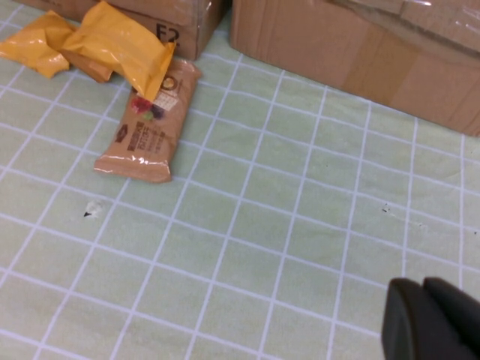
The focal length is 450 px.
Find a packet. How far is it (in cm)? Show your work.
Position in the image: (109, 37)
Opposite edges: (81, 24), (164, 73)
Apparent size = √((164 - 81)² + (73 - 24)²) = 96 px
Physical size ≈ 8.7 cm
Distance from the camera = focal length × physical size / apparent size = 450 × 8.7 / 96 = 40.8 cm
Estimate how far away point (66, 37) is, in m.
0.437
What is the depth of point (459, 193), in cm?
43.8
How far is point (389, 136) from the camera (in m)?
0.468
